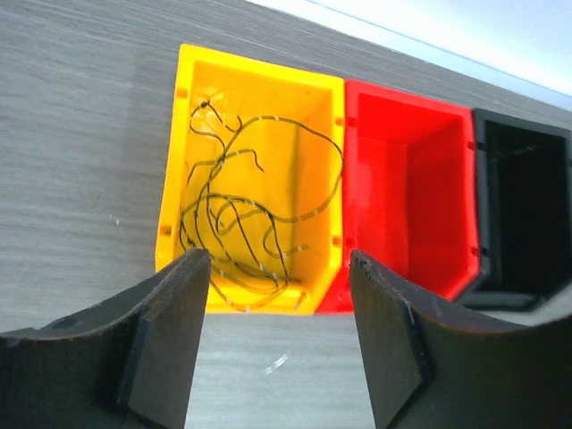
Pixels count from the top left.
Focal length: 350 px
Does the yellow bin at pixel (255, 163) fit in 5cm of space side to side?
no
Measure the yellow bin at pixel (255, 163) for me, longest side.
17.5cm
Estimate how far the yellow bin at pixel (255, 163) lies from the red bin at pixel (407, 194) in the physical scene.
15.9cm
